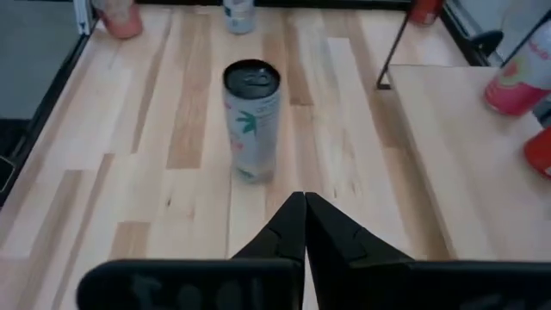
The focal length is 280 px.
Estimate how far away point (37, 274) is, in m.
0.302
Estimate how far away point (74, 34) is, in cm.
51.7
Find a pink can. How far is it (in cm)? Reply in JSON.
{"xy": [115, 22], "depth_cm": 48.9}
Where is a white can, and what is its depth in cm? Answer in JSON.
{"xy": [244, 15], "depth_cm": 51.8}
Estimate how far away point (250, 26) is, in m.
0.541
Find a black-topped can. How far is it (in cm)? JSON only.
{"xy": [251, 77], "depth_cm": 26.0}
